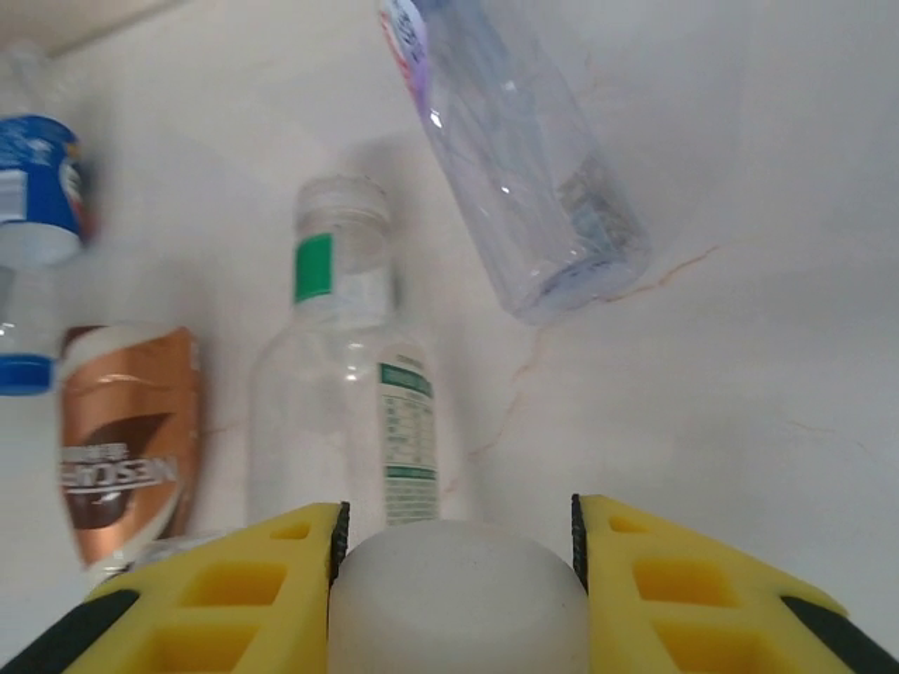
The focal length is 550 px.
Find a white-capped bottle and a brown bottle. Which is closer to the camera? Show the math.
White-capped bottle: at (342, 392), depth ~ 18.7 cm
Brown bottle: at (129, 378), depth ~ 24.4 cm
Depths: 18.7 < 24.4
Closer: white-capped bottle
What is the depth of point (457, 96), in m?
0.20
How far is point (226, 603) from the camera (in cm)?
6.4
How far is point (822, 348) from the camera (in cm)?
18.0
